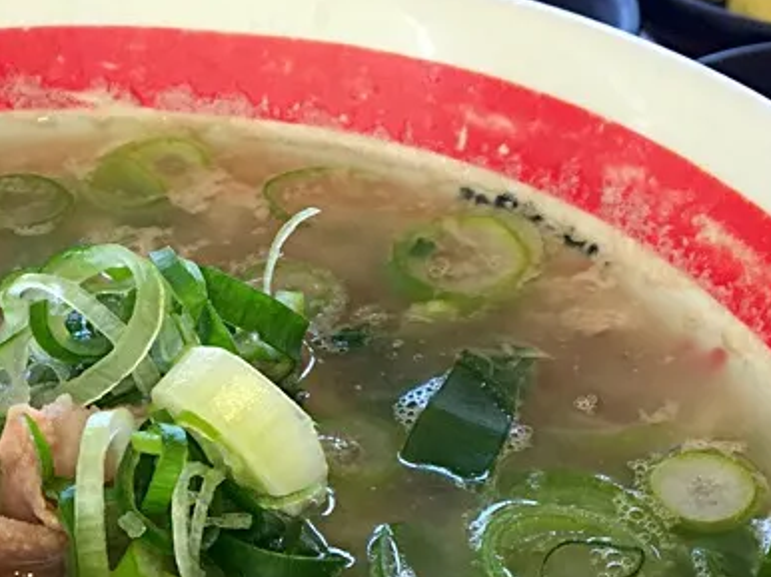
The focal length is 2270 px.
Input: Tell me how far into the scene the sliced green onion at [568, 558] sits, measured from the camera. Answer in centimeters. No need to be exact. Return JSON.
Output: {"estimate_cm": 28}
